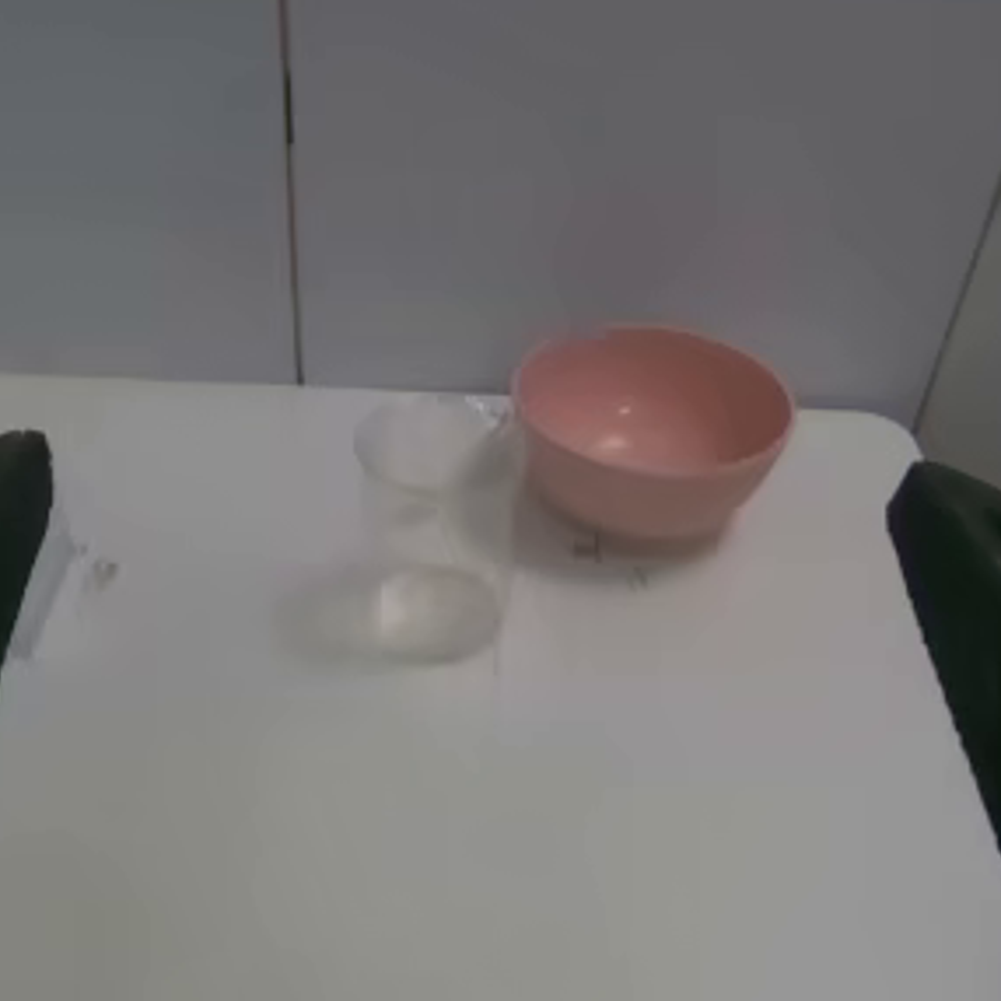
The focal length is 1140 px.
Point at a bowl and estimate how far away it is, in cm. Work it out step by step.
Pixel: (652, 421)
Opposite edges: (523, 439), (789, 439)
Apparent span = 789 − 523 = 266 px
True span ≈ 13.8 cm
Distance = focal length × true span / apparent span = 1140 × 13.8 / 266 = 59.1 cm
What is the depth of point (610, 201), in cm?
64.7
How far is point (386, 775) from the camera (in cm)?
49.9
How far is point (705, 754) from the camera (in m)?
0.51
